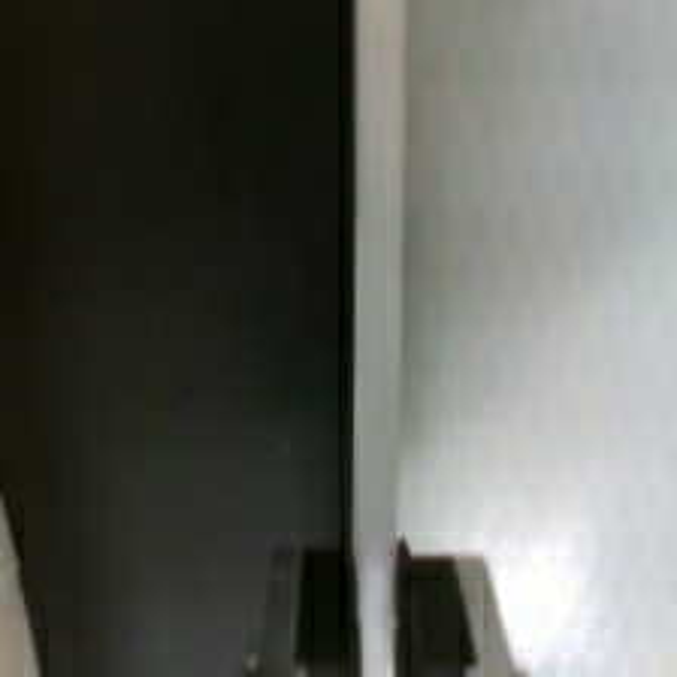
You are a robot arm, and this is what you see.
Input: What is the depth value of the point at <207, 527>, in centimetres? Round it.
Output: 12 centimetres
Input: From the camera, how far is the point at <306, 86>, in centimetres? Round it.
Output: 10 centimetres
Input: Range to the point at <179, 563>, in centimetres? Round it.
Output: 12 centimetres
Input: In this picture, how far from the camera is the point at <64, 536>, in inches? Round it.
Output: 5 inches
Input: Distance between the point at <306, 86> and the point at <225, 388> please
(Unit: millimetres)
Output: 44 millimetres
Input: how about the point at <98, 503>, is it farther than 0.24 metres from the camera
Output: No
